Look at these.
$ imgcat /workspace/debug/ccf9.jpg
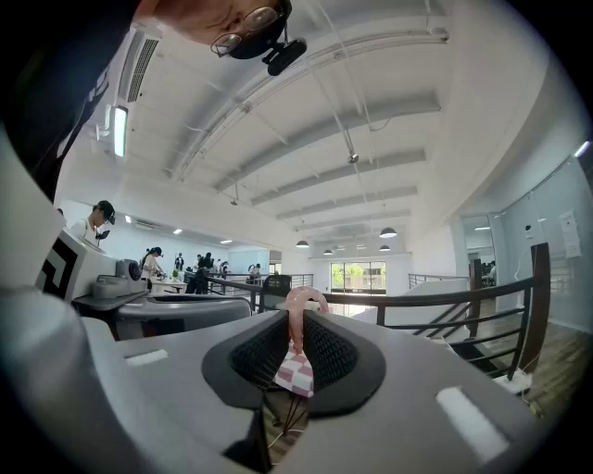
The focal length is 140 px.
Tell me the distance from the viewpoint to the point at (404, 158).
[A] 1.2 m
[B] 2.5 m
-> B
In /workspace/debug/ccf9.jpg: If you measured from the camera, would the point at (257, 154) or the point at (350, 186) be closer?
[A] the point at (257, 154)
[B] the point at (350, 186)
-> A
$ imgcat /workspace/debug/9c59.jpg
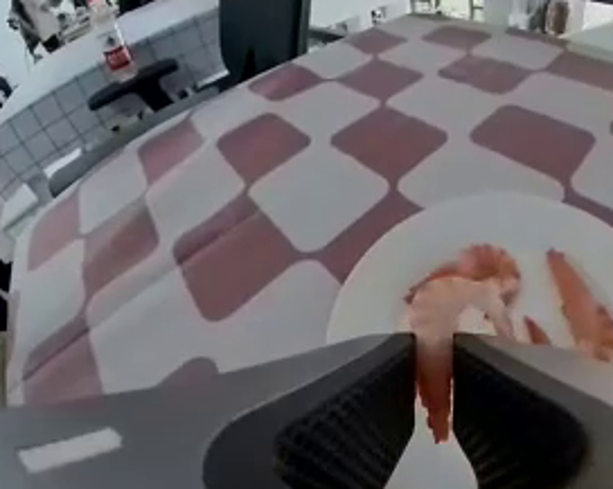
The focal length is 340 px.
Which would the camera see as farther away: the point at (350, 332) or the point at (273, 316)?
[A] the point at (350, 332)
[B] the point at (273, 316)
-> B
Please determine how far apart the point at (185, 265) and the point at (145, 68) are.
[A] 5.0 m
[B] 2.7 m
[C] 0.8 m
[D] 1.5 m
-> C
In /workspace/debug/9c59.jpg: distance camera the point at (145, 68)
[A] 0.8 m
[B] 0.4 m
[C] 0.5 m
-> A
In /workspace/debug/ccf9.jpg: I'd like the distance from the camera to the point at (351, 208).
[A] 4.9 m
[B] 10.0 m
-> A
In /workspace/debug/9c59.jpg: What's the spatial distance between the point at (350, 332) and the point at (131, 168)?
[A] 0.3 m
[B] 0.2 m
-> A
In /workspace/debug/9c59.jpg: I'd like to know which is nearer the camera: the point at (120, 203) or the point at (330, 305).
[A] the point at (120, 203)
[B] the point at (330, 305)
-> B
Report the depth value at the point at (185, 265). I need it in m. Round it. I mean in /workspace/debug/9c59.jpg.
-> 0.2 m
